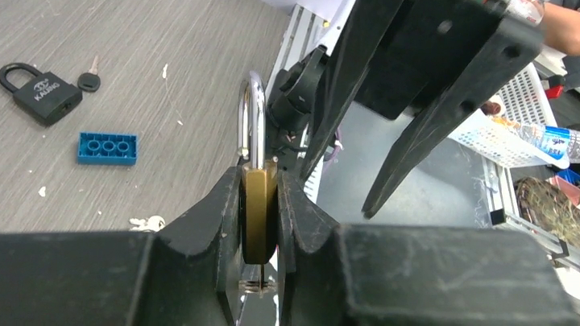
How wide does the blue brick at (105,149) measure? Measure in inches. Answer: ~1.5 in.
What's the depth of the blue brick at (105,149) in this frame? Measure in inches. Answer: ~16.3 in.
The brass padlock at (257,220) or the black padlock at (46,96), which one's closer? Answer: The brass padlock.
